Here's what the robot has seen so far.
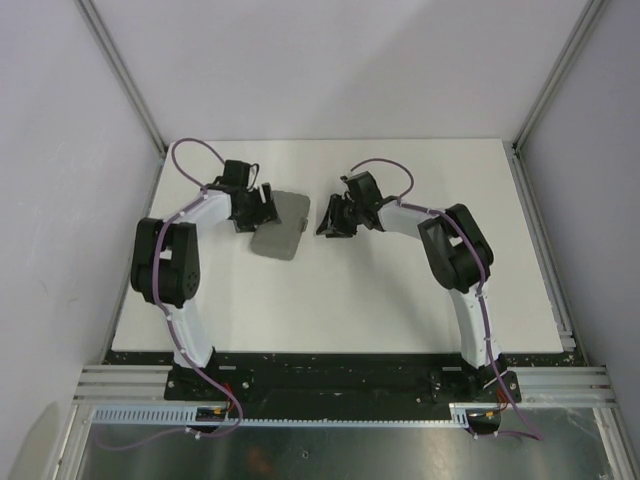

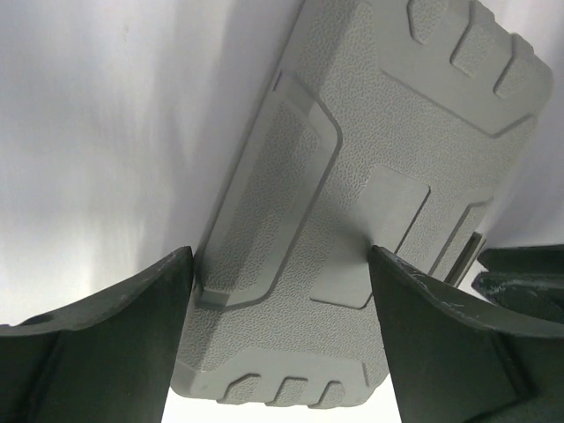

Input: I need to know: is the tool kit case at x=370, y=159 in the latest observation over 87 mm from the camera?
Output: yep
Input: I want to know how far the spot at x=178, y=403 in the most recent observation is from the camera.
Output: 201 mm
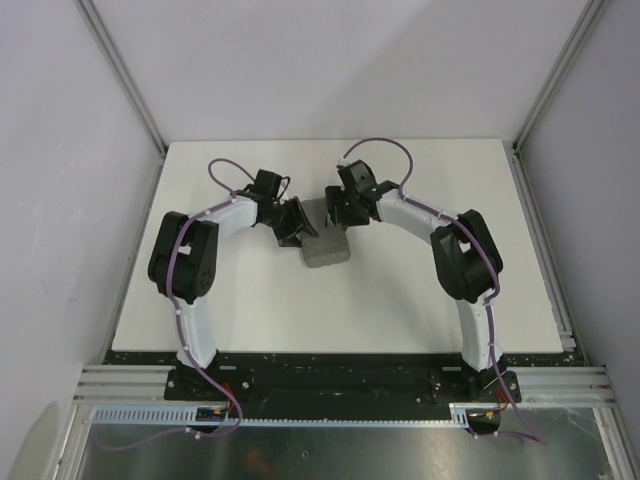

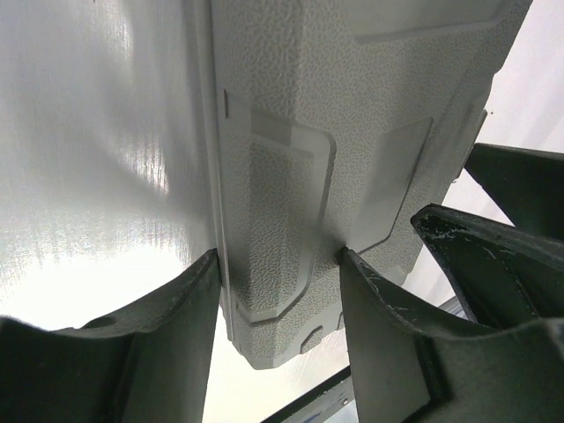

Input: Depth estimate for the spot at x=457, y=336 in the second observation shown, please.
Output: 72 mm
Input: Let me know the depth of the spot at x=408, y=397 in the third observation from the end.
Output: 100 mm
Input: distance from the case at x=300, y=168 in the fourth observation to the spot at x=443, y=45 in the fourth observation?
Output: 58 mm
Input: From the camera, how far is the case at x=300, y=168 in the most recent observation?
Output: 95 mm
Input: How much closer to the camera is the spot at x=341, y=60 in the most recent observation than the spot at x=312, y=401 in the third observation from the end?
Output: 90 mm
